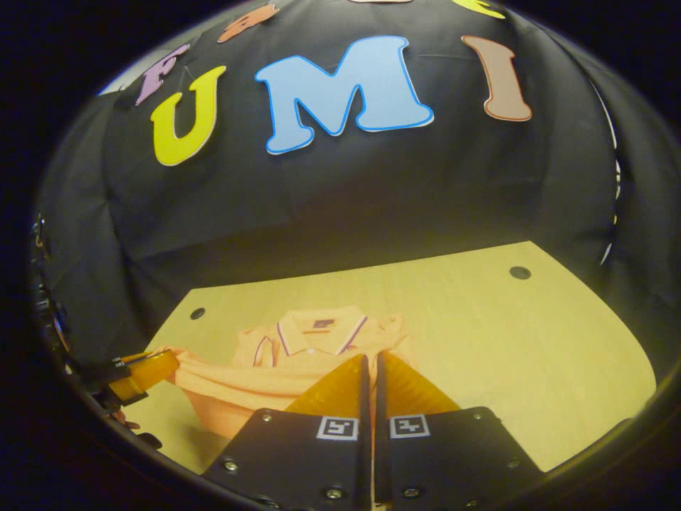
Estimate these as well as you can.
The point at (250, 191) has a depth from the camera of 48 centimetres.
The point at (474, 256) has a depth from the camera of 49 centimetres.
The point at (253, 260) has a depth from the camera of 57 centimetres.
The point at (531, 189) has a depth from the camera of 39 centimetres.
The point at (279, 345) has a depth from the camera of 37 centimetres.
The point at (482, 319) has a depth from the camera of 32 centimetres.
